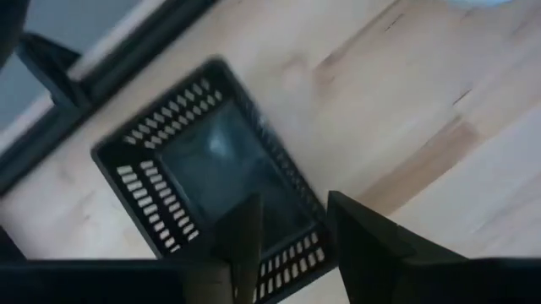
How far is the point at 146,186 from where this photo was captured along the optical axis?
0.209 metres

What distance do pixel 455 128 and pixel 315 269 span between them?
15.5cm

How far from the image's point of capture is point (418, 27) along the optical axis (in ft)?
0.706

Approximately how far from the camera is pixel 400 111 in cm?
21.9

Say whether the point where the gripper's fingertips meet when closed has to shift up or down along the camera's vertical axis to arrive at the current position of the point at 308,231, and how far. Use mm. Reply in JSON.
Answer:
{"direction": "down", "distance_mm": 44}

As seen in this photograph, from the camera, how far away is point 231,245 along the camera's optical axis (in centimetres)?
6.3

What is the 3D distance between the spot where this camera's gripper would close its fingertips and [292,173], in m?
0.078

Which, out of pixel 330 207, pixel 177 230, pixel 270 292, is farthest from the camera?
pixel 177 230

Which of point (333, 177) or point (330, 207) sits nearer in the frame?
point (330, 207)

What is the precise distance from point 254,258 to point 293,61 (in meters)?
0.179

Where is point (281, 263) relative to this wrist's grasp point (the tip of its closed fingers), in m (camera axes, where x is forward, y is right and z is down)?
(0.101, -0.003, 0.064)

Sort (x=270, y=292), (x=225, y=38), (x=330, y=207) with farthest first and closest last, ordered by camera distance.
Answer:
(x=225, y=38) → (x=270, y=292) → (x=330, y=207)

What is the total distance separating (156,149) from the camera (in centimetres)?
23.2

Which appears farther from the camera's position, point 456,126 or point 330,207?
point 456,126

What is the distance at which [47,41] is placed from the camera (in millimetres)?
227

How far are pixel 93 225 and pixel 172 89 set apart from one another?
15.6cm

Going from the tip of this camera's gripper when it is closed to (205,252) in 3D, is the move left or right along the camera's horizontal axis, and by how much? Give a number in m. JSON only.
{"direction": "left", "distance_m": 0.025}

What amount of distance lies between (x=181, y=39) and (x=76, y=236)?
0.201m

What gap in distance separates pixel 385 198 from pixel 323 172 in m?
0.054

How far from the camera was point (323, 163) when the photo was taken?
226mm

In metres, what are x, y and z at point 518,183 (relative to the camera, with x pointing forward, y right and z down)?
(0.212, 0.193, 0.023)

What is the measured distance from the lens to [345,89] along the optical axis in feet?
0.729

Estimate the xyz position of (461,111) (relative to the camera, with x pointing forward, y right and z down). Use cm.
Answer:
(21.4, 14.9, -3.4)

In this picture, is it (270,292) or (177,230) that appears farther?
(177,230)

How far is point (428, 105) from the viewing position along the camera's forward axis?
0.710ft

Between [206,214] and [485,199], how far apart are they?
0.227 metres

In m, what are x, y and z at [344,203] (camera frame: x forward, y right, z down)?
(0.092, 0.024, 0.016)
